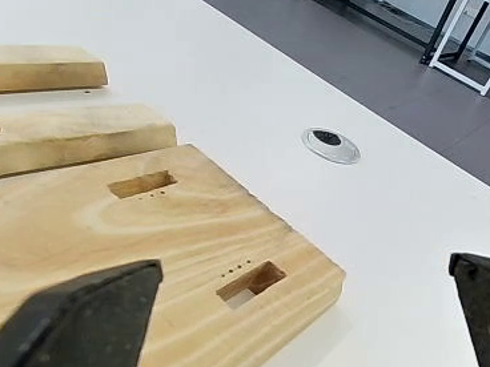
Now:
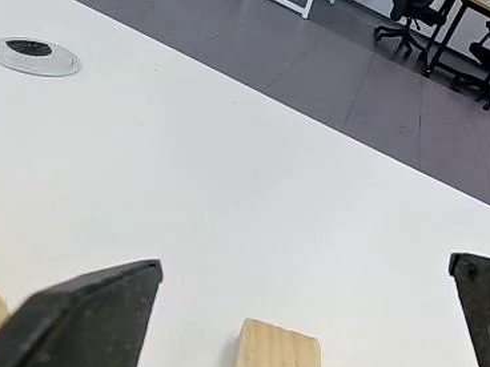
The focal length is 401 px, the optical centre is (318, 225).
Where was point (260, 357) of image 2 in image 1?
out of view
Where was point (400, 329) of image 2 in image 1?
out of view
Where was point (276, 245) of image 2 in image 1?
out of view
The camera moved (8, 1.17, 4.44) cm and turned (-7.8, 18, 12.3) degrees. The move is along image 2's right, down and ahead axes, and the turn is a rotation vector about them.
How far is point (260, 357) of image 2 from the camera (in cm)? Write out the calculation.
Same point in image 1: out of view, so can't triangulate
Depth ≈ 15.7 cm
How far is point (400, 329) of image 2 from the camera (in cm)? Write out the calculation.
Same point in image 1: out of view, so can't triangulate
Depth ≈ 21.8 cm
